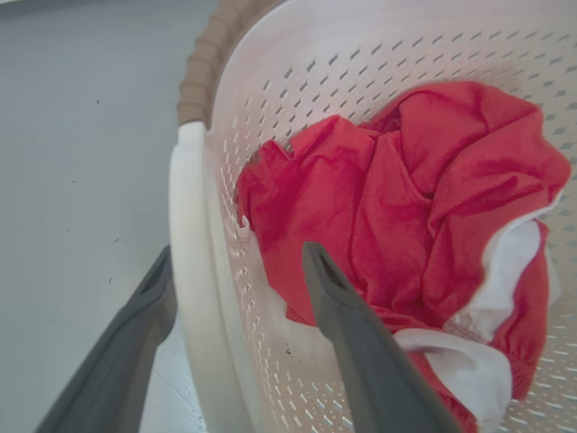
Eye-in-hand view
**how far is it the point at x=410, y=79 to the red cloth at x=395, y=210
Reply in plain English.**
About 3.2 inches.

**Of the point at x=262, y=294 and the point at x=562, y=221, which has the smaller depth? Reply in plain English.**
The nearer one is the point at x=262, y=294.

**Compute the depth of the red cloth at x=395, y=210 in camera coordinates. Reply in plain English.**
Looks like 7.4 inches.

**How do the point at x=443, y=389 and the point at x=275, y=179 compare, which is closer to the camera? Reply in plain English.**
The point at x=443, y=389, by the look of it.

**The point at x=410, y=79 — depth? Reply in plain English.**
Looks like 7.6 inches.

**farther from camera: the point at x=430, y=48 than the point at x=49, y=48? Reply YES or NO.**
NO

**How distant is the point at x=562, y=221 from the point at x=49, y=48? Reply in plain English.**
Around 16.0 inches.

